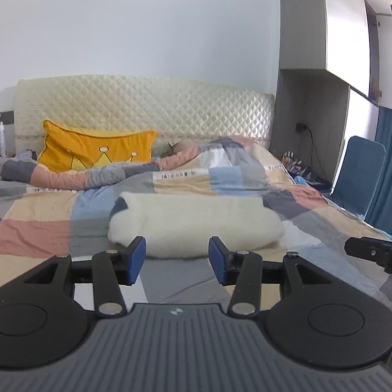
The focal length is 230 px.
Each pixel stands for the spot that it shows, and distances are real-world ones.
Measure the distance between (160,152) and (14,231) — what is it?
38.06 inches

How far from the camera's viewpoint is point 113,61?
1.16m

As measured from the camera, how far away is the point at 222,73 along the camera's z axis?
56.54 inches

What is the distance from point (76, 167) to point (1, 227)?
1.800ft

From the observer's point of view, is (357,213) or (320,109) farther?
(320,109)

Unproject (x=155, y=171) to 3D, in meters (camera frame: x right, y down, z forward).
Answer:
(-0.178, -0.111, 0.993)

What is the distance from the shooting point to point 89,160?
1012mm

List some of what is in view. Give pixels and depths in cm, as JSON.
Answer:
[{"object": "patchwork quilt", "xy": [37, 229], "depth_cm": 54.4}, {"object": "bunched quilt ridge", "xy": [106, 177], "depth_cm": 88.3}, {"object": "headboard", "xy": [145, 105], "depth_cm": 124.9}, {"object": "blue chair", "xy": [359, 175], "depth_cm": 133.9}, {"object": "rolled white fleece", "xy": [197, 226], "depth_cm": 57.5}, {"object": "yellow crown cushion", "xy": [97, 149], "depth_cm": 107.6}]

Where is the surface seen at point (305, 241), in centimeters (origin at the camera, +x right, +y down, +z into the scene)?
(35.2, 14.9, 65.9)

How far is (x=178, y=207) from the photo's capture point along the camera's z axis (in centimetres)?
65.2

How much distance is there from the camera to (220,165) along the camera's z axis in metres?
1.11

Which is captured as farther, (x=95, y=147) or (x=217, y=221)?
(x=95, y=147)

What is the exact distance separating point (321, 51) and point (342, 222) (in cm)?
112.9

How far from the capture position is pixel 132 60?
1.20m

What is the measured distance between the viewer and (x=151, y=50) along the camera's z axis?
1.21m

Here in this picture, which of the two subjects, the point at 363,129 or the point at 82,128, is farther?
the point at 363,129

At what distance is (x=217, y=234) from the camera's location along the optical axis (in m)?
0.57

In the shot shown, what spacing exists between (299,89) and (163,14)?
4.000 feet
